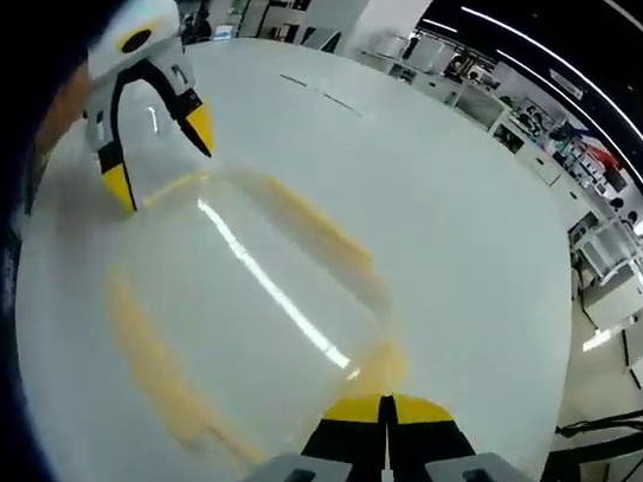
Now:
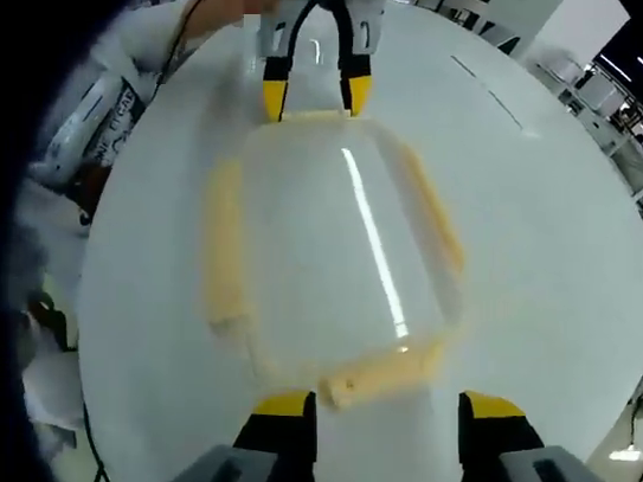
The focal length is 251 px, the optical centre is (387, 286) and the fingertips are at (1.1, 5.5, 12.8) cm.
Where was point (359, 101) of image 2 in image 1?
[208, 139]
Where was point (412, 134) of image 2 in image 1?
[266, 164]
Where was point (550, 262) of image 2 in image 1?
[445, 224]
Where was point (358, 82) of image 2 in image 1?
[195, 117]
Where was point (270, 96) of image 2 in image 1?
[116, 186]
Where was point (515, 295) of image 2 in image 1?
[430, 268]
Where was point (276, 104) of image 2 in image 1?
[124, 192]
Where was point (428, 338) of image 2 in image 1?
[374, 348]
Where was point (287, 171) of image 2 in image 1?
[164, 255]
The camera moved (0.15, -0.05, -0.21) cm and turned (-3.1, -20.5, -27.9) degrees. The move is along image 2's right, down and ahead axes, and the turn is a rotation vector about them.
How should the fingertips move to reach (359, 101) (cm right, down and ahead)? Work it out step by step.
Same point in image 1: (208, 139)
Lens distortion: too large to triangulate
Estimated depth ≈ 17.8 cm
Right of the camera ≈ -2.6 cm
Down from the camera ≈ -16.6 cm
From the fingertips = (right, down, depth) - fingertips = (-2.6, -16.6, 17.8) - (1.1, 5.5, 12.8) = (-3.7, -22.1, 5.0) cm
Between the fingers? no
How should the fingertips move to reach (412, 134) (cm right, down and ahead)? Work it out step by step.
Same point in image 1: (266, 164)
Lens distortion: too large to triangulate
Estimated depth ≈ 20.9 cm
Right of the camera ≈ 2.4 cm
Down from the camera ≈ -14.7 cm
From the fingertips = (right, down, depth) - fingertips = (2.4, -14.7, 20.9) - (1.1, 5.5, 12.8) = (1.3, -20.2, 8.1) cm
Between the fingers? no
